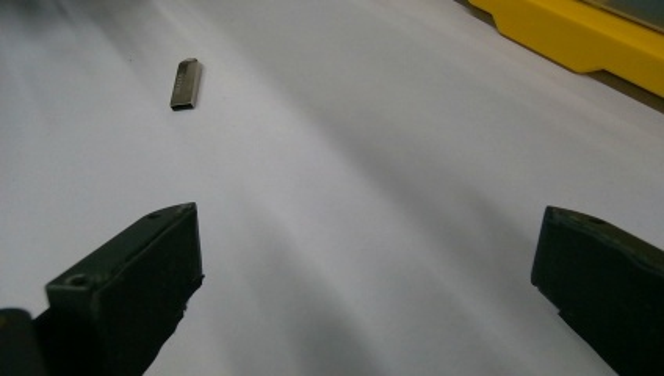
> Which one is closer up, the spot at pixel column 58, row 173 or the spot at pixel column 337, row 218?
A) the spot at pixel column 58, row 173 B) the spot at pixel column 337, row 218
B)
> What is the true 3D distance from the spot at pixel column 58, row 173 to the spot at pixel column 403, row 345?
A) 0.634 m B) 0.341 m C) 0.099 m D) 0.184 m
D)
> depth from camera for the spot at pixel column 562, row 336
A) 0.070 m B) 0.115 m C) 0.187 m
B)
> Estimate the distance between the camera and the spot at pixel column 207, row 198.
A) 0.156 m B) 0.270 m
A)
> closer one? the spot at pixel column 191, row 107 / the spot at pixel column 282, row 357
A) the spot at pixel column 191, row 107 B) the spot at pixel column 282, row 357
B)
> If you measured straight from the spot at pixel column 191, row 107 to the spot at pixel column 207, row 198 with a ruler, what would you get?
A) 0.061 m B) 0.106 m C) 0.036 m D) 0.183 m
A)
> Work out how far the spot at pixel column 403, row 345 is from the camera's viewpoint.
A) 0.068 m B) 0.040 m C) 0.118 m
C)
